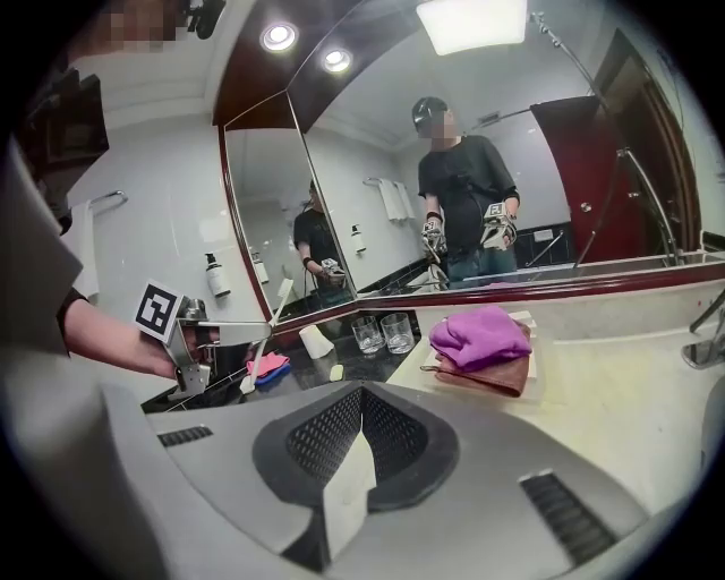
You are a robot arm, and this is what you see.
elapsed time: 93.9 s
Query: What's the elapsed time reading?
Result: 93.9 s
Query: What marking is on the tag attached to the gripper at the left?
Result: It has a black-and-white square fiducial-style pattern.
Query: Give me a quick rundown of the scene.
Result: It's a bathroom counter under a large mirror, with folded fabric, two clear glasses and a few small items on it. A person in dark clothes and a cap shows in the mirror holding gripper devices, and one gripper reaches in from the left. Towels hang on the wall and a dark red door shows in the reflection.
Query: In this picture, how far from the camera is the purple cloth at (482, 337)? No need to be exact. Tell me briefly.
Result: Its depth is about 228 millimeters.
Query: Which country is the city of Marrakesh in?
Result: Marrakesh is in Morocco.
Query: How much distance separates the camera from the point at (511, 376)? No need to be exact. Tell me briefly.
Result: It's 175 millimeters away.
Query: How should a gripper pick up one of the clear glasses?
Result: Grip it gently around the sides and keep it upright, since it looks breakable.
